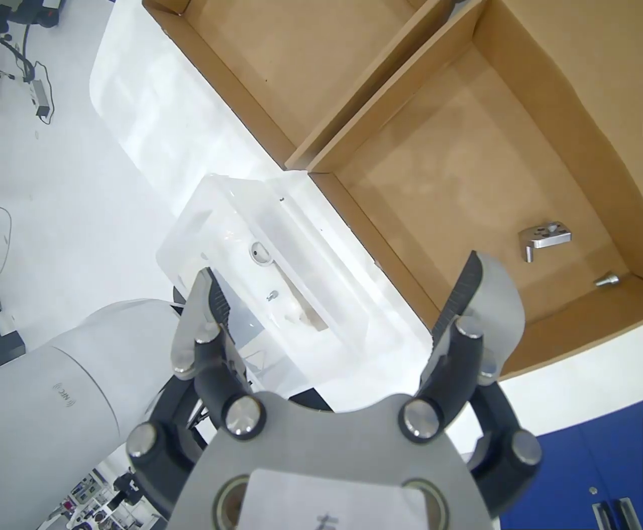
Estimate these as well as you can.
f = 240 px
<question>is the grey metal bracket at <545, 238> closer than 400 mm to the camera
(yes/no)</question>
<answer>Yes.</answer>
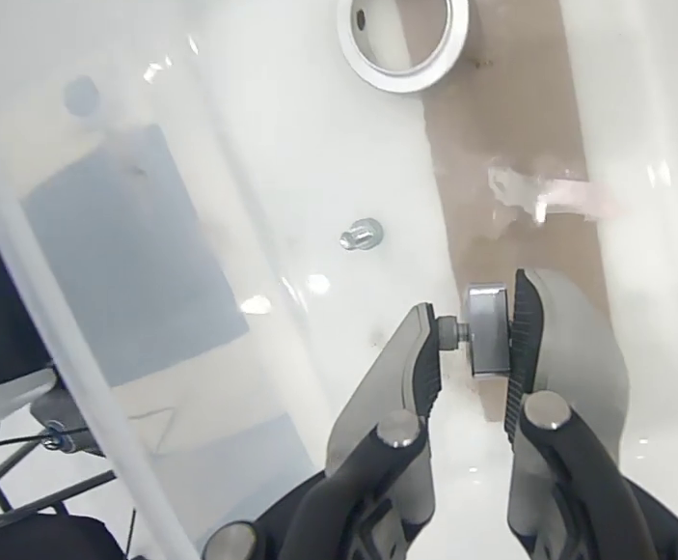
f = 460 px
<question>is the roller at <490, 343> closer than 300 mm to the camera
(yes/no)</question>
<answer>Yes.</answer>
